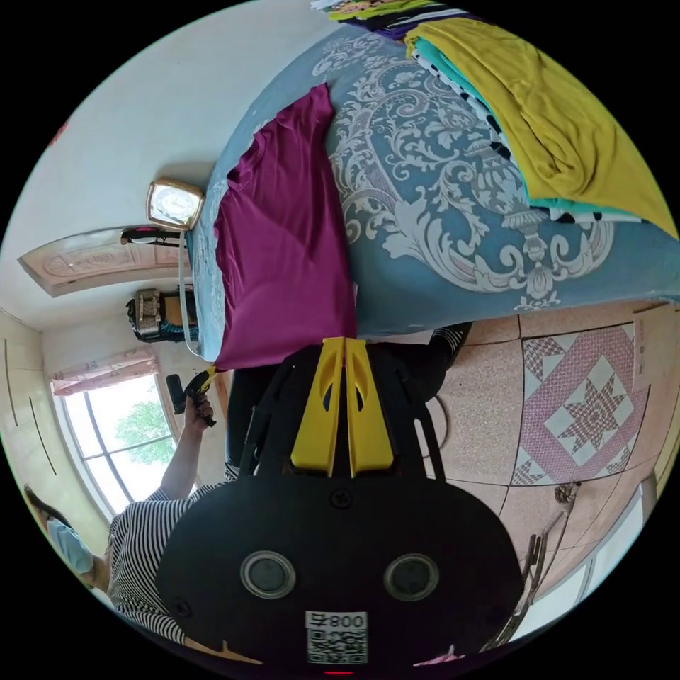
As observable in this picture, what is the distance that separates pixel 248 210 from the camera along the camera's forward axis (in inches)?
22.65

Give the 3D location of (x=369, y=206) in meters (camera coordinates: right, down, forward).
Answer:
(0.045, -0.237, 0.287)

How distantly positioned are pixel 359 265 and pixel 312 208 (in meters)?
0.185

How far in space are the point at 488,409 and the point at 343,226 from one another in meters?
1.103

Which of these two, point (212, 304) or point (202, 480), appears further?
point (202, 480)

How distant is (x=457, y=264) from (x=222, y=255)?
0.993m

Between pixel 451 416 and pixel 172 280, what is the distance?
403.3cm

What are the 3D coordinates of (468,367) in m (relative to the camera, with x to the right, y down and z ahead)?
(0.662, 0.105, 0.929)

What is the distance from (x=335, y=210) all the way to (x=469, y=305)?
0.938 feet

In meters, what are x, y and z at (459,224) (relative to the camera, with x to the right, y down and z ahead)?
(0.152, -0.160, 0.206)

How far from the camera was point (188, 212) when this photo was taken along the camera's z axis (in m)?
1.162

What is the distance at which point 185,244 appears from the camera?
1339 mm

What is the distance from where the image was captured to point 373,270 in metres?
0.308

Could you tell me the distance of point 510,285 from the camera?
19.6 centimetres

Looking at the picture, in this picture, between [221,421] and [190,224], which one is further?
[221,421]

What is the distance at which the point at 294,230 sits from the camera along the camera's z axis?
0.412 m

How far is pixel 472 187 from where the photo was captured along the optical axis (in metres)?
0.179

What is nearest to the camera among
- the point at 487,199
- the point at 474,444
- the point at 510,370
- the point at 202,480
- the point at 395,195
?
the point at 487,199

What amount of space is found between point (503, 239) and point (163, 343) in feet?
16.372

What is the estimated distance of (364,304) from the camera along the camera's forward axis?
0.347m

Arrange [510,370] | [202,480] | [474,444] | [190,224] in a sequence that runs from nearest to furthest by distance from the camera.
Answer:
[510,370], [474,444], [190,224], [202,480]

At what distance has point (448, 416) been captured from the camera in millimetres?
1055

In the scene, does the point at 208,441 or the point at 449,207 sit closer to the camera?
the point at 449,207
